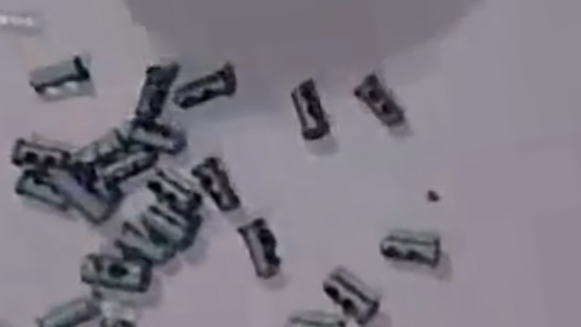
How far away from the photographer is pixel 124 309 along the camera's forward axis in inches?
12.66

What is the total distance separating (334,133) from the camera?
33.4 centimetres

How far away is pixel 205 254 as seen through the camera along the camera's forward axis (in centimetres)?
32.5

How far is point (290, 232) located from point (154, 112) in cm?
5.6

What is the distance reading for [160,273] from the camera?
324 millimetres

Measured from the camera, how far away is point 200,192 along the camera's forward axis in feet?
1.078

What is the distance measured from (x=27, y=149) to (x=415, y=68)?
118 millimetres

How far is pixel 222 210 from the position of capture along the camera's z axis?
327 millimetres

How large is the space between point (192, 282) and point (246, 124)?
0.165 feet

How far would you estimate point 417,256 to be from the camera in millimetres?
313

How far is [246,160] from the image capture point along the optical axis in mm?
332

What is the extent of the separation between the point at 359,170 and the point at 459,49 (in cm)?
4.9

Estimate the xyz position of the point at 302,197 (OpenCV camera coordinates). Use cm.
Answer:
(0.4, 1.0, 32.6)

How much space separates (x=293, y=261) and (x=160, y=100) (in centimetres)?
6.5

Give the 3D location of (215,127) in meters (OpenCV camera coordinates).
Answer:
(-0.022, -0.011, 0.337)

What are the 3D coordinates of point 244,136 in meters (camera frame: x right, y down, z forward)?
(-0.014, -0.008, 0.336)

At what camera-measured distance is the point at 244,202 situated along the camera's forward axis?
1.075 ft
